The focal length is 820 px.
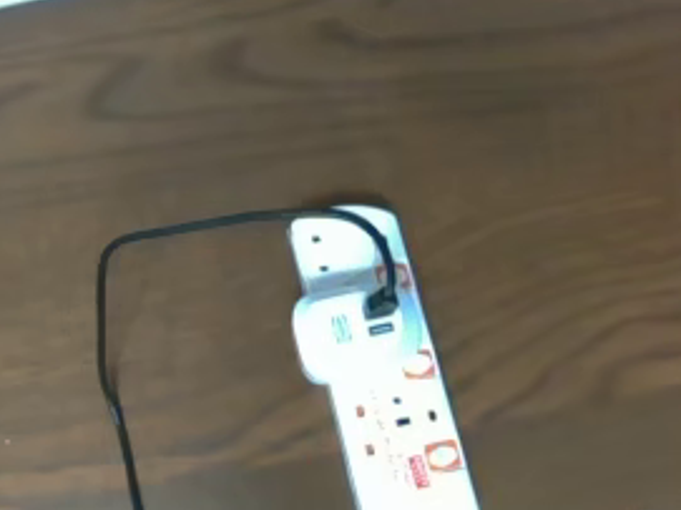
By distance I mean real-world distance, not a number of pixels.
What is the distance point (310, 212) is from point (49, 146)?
184 mm

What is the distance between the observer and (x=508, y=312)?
53.2 centimetres

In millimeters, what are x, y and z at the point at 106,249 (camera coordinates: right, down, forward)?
(-152, -4, 514)

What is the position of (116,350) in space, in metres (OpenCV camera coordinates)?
(-0.140, 0.060, 0.496)

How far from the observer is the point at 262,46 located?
22.41 inches

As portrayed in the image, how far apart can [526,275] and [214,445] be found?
221mm

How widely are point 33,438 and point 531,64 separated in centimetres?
40.7

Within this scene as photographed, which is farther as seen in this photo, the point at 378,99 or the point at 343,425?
the point at 378,99

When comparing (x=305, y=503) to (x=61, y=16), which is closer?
(x=305, y=503)

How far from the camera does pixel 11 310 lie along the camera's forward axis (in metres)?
0.50

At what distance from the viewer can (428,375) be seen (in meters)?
0.49

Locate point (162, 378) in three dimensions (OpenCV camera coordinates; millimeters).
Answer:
(-111, 76, 494)

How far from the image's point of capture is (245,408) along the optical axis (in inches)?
19.47

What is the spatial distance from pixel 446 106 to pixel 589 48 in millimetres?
104

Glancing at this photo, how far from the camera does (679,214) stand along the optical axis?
0.56 meters

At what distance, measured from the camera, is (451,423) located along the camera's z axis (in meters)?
0.49

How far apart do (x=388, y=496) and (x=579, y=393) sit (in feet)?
0.45

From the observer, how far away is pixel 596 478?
50.7 centimetres

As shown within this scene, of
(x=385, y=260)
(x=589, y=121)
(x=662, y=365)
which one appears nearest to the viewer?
(x=385, y=260)

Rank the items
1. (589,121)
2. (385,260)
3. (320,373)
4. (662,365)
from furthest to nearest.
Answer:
(589,121) → (662,365) → (385,260) → (320,373)

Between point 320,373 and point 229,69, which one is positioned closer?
point 320,373

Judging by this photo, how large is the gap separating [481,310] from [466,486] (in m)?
0.11

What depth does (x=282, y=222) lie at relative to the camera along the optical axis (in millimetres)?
533
